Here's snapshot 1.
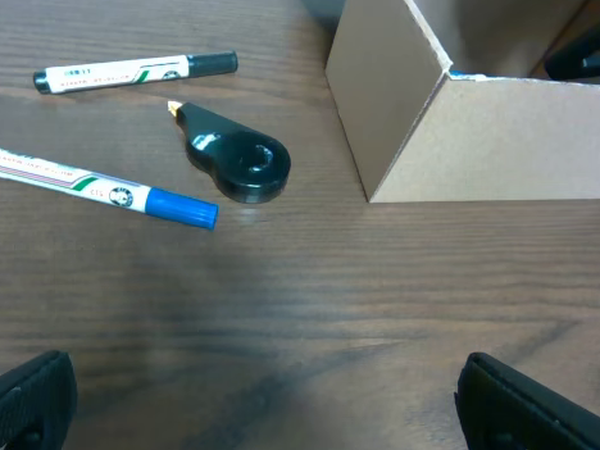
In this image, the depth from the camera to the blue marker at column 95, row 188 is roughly 21.7 centimetres.
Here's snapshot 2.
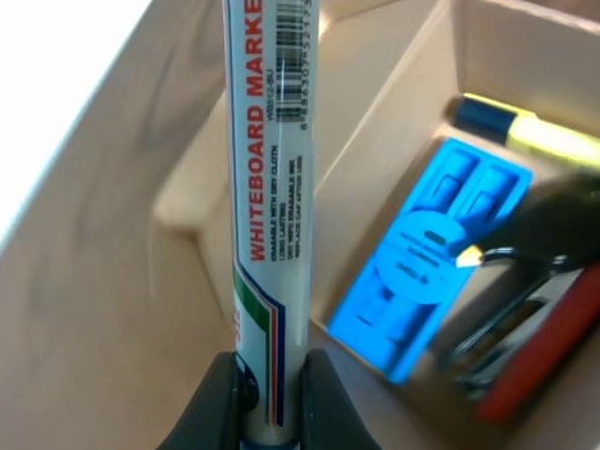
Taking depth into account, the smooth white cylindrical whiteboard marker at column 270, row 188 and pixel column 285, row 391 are 4.0 centimetres apart.
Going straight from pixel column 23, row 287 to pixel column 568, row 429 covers 45.2 centimetres.
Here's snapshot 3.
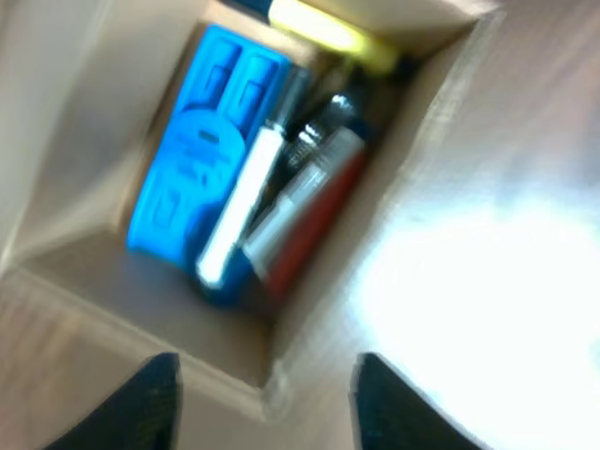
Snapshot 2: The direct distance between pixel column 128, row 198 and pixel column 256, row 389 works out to 33.3 centimetres.
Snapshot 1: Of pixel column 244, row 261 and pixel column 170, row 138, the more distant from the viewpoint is pixel column 170, row 138.
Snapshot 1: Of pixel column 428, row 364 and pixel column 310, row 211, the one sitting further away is pixel column 310, row 211.
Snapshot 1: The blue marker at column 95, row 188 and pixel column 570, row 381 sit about 27.4 centimetres from each other.
